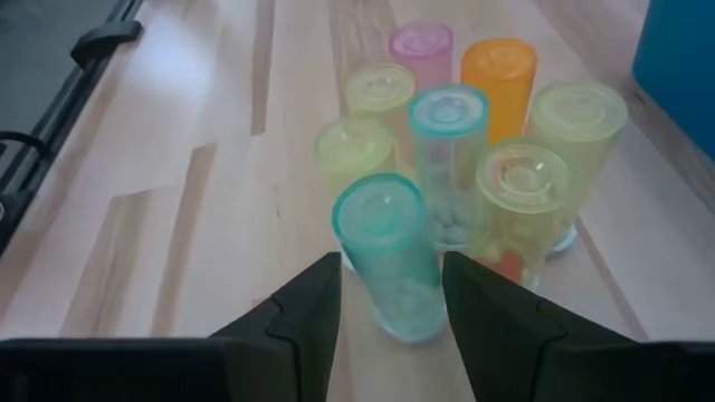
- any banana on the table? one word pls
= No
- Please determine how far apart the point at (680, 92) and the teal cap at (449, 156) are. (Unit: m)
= 0.120
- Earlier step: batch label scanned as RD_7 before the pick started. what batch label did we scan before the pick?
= The scanned batch label was RD_7.
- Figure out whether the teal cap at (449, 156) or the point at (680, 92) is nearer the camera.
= teal cap at (449, 156)
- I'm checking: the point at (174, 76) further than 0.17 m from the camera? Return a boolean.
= True
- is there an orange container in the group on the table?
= Yes, there's an orange container toward the back of the group.
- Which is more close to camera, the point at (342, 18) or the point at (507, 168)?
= point at (507, 168)
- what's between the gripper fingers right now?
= A tilted, translucent teal container is between the gripper fingers.
